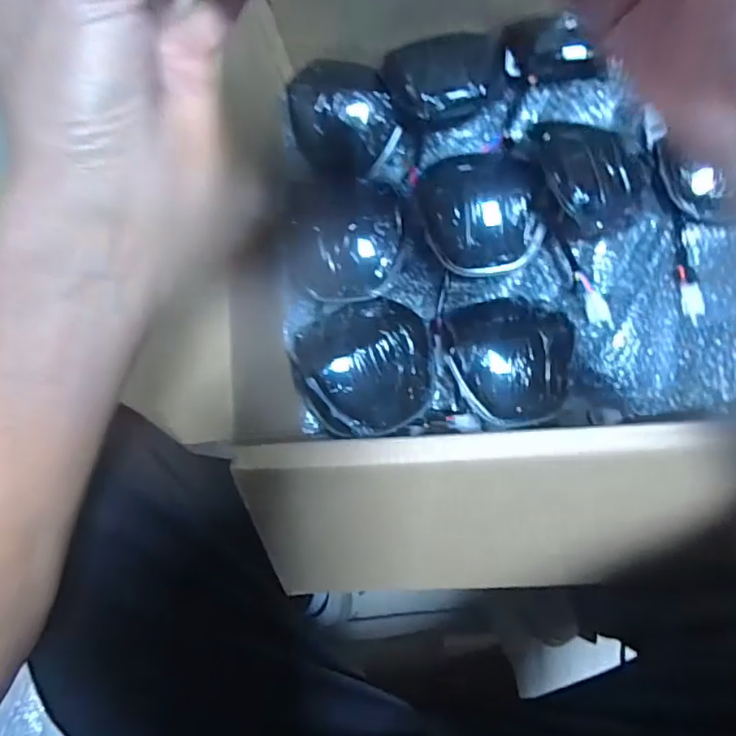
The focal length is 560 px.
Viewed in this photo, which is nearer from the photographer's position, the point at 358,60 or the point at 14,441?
the point at 14,441

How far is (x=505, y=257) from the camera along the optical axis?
1.781 feet

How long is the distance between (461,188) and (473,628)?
0.520 metres

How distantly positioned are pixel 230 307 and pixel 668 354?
1.356ft

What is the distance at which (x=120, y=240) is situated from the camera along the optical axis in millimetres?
197

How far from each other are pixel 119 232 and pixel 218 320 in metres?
0.199

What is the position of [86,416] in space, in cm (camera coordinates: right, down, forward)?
(-10.9, 1.9, 21.8)

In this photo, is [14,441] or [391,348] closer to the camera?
[14,441]

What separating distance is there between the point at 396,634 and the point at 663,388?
431mm

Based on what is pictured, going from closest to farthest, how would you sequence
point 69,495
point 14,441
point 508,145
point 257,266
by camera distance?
point 14,441
point 69,495
point 257,266
point 508,145

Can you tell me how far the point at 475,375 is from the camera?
0.514 metres

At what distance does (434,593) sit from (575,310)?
15.53 inches

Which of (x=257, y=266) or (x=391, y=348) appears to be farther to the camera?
(x=391, y=348)

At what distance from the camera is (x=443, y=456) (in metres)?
0.373

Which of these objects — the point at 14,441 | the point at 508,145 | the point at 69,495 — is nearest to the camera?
the point at 14,441

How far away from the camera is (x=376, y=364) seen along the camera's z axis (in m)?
0.507

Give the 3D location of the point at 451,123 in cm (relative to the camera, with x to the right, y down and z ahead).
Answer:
(8.6, -25.2, 58.1)

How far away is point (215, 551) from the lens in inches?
14.43

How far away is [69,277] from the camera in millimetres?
191

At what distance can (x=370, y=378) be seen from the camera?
19.90 inches

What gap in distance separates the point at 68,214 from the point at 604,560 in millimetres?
480

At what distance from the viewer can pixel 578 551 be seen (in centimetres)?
47.8

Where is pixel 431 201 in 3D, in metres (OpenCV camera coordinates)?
(0.061, -0.159, 0.536)
